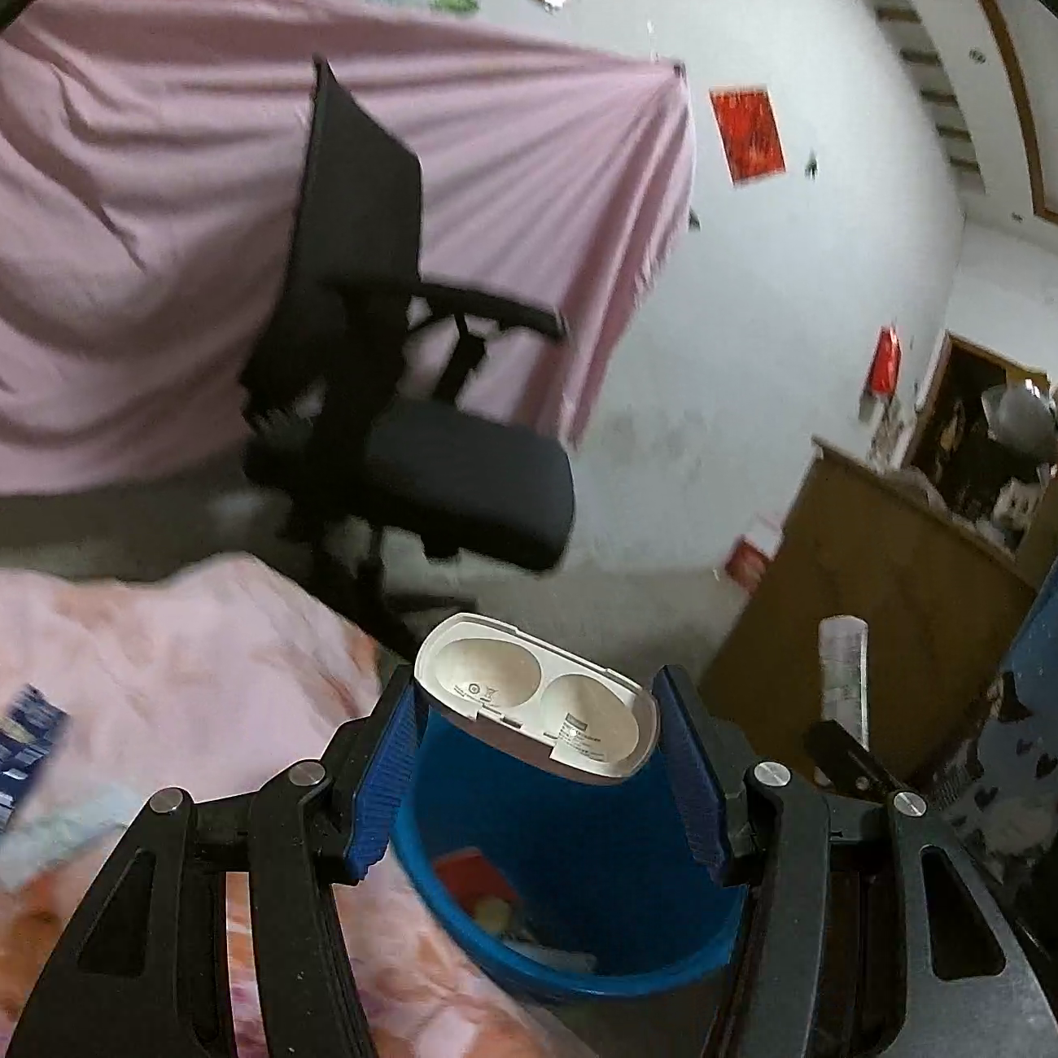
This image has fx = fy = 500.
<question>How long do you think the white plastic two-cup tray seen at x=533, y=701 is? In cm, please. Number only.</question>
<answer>6</answer>
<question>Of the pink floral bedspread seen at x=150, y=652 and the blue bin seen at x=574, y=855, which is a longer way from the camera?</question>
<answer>blue bin</answer>
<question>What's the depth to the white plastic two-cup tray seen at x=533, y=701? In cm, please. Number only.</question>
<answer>11</answer>
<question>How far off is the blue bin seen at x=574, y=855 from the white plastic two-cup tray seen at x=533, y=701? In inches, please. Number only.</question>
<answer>16</answer>
